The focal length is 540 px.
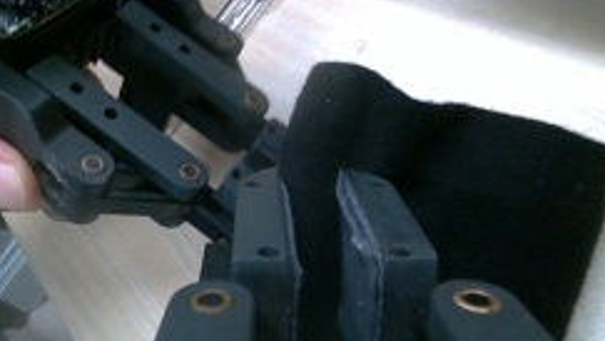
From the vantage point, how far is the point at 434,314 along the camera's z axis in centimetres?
7.1

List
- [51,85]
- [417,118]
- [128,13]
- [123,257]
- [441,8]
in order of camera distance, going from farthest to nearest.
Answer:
[123,257], [441,8], [128,13], [51,85], [417,118]

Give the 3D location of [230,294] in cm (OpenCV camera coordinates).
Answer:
(-0.9, 1.6, 7.0)

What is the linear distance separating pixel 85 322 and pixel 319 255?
5.41 inches

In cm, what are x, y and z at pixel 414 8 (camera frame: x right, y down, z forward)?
(3.8, -5.5, 18.7)

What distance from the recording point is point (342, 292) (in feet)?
0.307

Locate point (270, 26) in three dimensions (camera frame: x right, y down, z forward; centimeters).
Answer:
(-1.4, -5.8, 22.0)

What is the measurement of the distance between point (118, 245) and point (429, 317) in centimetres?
16.3

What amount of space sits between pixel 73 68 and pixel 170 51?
29 millimetres

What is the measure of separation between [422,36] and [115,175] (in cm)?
10.8

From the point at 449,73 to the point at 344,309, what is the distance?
0.335 ft

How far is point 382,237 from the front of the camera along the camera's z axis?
0.265 feet

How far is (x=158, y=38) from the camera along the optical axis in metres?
0.154

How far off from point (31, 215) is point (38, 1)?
14.1 centimetres

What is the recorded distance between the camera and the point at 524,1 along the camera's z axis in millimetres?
168

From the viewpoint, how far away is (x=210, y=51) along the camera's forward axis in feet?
0.546

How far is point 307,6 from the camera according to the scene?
0.213m

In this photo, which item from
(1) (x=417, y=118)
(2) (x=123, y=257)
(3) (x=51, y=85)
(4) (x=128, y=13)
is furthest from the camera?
(2) (x=123, y=257)

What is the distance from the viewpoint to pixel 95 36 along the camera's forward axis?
6.11 inches

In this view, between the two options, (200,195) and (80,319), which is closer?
(200,195)

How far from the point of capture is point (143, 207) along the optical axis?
0.139 meters

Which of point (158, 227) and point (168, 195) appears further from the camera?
point (158, 227)

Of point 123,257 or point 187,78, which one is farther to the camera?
point 123,257
